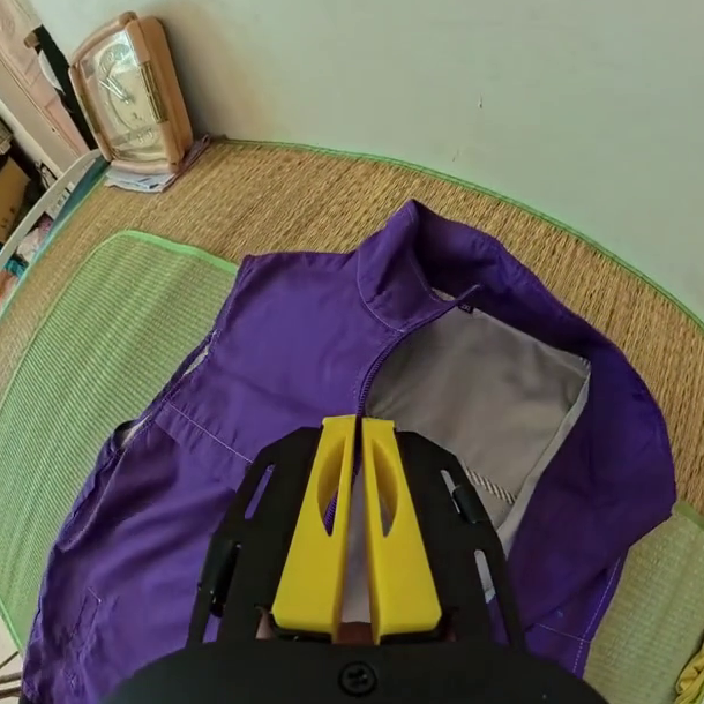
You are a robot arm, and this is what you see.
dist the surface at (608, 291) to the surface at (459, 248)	18.7cm
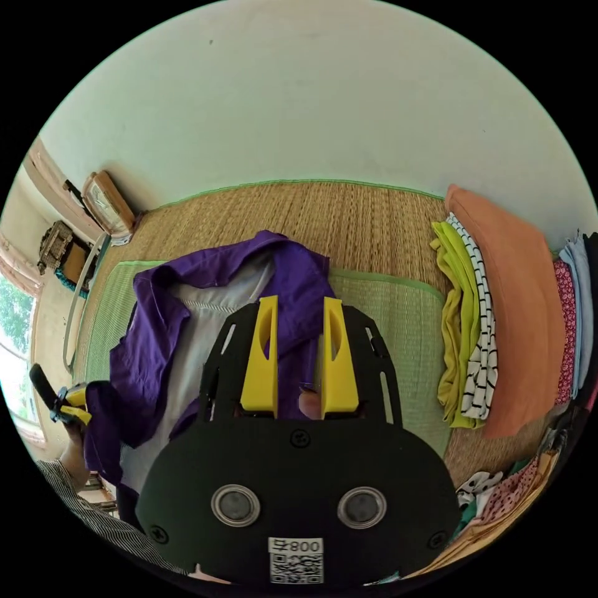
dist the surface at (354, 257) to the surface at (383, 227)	8.9cm
